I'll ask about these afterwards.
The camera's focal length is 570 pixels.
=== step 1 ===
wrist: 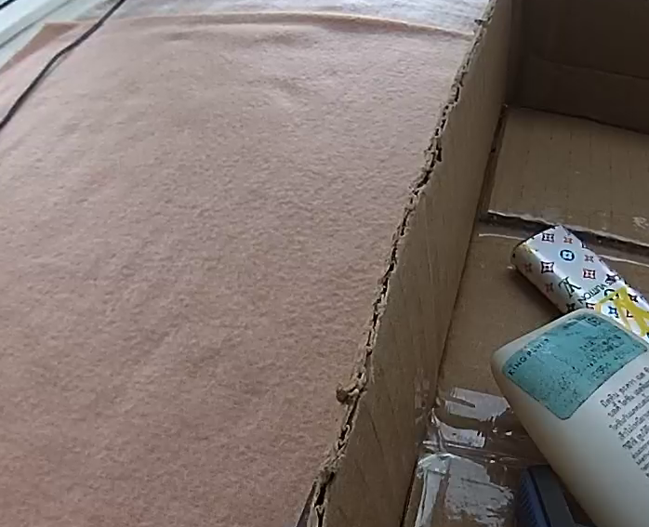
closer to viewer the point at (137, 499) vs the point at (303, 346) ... point at (137, 499)
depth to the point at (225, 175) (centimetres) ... 22.3
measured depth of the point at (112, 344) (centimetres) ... 17.1
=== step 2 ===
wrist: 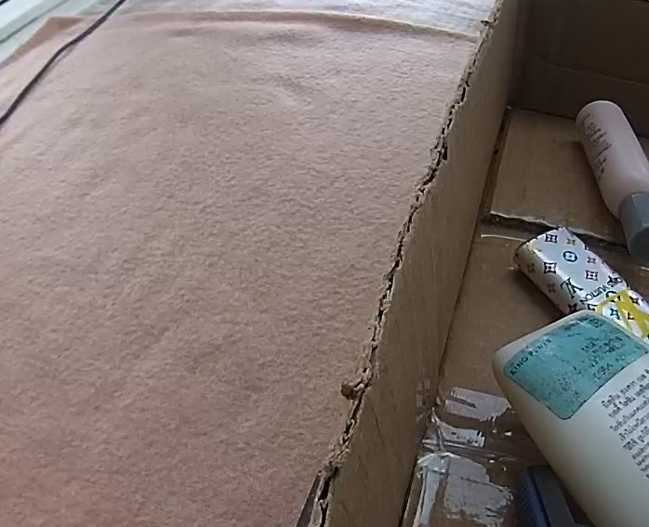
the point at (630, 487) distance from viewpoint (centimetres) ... 9.0
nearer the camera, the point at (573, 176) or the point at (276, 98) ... point at (573, 176)
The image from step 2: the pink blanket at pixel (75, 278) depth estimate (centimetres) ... 19.1
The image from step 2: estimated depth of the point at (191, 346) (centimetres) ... 16.5
